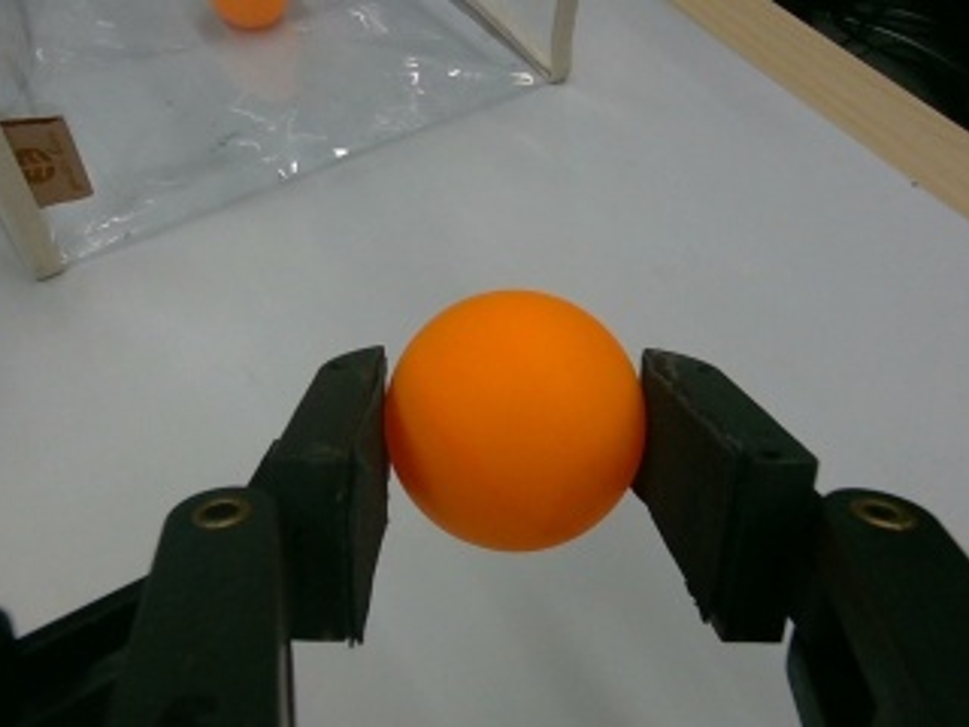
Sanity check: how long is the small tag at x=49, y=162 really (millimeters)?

It comes to about 30mm.

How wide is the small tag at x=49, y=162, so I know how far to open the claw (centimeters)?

Just about 1.8cm.

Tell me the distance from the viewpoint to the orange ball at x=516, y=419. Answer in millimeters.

Depth: 80mm.

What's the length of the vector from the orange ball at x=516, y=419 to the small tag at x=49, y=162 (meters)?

It comes to 0.205m.

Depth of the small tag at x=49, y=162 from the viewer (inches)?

I'd say 8.4in.

